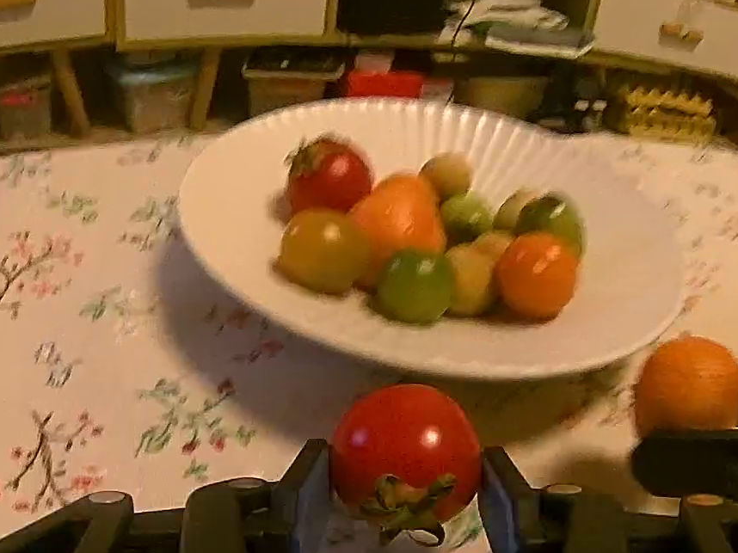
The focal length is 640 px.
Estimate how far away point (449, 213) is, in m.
0.28
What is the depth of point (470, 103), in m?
1.27
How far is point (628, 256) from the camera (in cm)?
26.5
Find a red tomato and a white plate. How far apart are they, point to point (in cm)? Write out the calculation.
Red tomato: pixel (329, 174), depth ≈ 25.2 cm
White plate: pixel (626, 302), depth ≈ 23.5 cm
Offset across the image ≈ 12.6 cm
Depth offset = 25.2 - 23.5 = 1.7 cm
Distance = √(offset across the image² + depth offset²) = √(12.6² + 1.7²) = 12.7 cm
